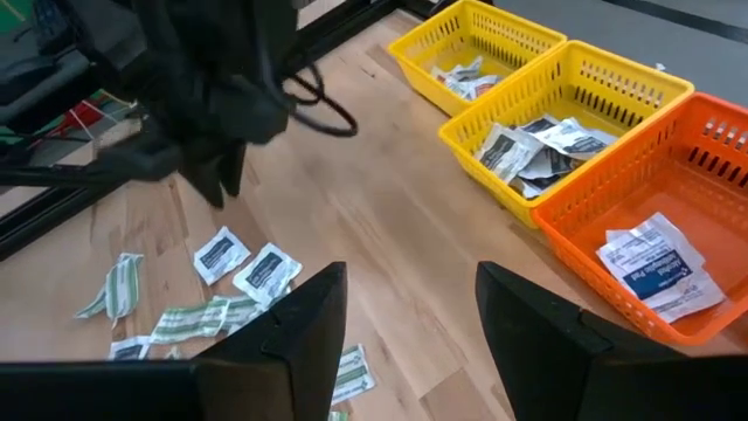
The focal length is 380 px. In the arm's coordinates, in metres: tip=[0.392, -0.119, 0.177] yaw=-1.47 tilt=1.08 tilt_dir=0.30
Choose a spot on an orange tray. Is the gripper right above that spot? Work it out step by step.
Orange tray: at (673, 173)
Spot straight below the gripper: (497, 408)
Error right in the picture ≈ 0.164 m
Error up in the picture ≈ 0.152 m
Picture right, in the arm's axes = (cos(yaw), sin(yaw)) = (cos(-1.47), sin(-1.47)) = (0.101, -0.995)
Picture up, in the arm's axes = (-sin(yaw), cos(yaw)) = (0.995, 0.101)
Move = error right × picture right + error up × picture up = 0.164 × (0.101, -0.995) + 0.152 × (0.995, 0.101) = (0.168, -0.148) m
New position = tip + move = (0.392, -0.119) + (0.168, -0.148) = (0.560, -0.267) m
Distance to move = √(0.168² + (-0.148)²) = 0.224 m
Lined up (within 0.02 m)? 0.224 ≥ 0.02, so no
